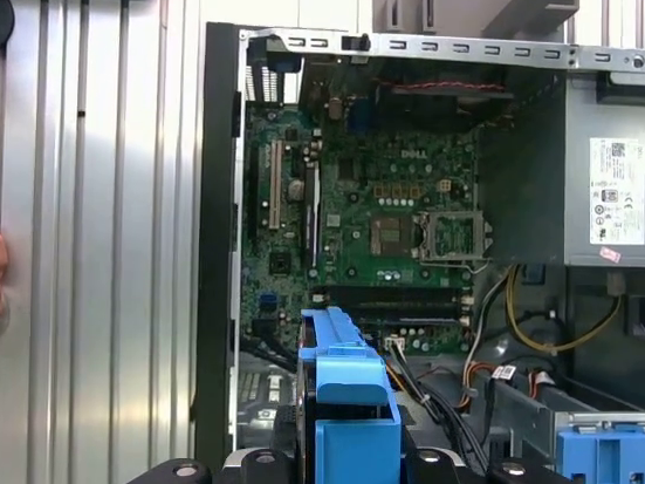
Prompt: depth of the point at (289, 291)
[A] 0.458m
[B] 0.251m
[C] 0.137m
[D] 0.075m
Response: A

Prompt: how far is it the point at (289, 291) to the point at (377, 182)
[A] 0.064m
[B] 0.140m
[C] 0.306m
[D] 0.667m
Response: B

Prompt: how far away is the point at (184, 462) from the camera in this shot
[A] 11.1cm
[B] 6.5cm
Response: A

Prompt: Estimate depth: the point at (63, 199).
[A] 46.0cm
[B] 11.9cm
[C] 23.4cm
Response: A

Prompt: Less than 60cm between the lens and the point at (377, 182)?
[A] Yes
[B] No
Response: A

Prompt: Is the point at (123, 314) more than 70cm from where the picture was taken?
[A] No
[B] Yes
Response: A

